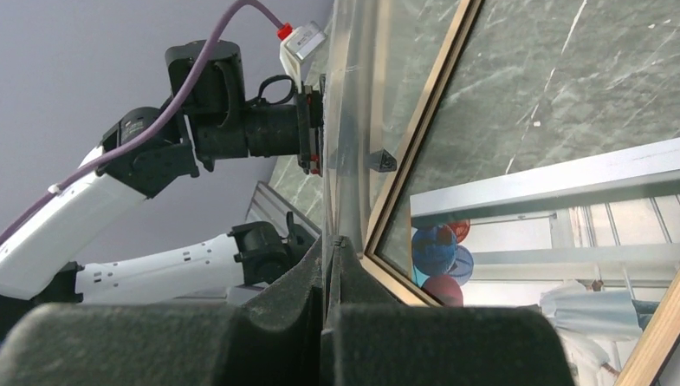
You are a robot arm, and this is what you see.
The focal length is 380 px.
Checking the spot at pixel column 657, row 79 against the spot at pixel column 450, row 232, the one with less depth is the spot at pixel column 657, row 79.
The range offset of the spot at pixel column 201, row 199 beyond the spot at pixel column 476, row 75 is 338 millimetres.
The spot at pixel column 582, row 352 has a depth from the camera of 315 millimetres.
